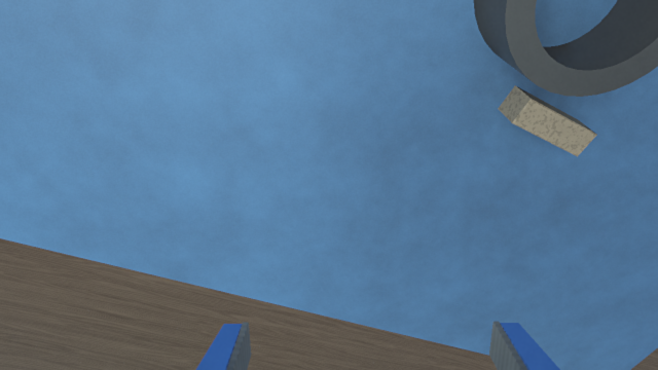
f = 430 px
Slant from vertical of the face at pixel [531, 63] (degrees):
90
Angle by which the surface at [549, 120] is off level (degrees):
0
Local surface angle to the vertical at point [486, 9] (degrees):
0
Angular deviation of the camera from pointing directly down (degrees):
33
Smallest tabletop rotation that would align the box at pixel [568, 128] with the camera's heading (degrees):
59
